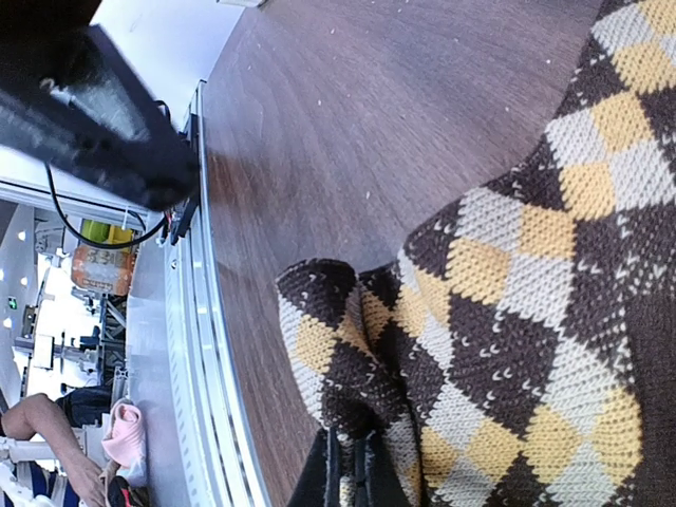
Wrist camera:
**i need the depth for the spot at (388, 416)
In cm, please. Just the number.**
8.1

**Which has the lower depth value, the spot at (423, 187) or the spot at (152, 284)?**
spot at (423, 187)

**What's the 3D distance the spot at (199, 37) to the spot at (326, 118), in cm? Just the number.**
45.7

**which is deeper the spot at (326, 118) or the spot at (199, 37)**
spot at (199, 37)

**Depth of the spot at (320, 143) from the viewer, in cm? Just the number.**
15.5

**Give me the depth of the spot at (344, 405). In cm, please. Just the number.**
8.2

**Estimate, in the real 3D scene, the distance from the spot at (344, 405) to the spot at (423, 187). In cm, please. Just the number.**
6.4

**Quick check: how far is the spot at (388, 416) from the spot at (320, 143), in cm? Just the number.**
11.7

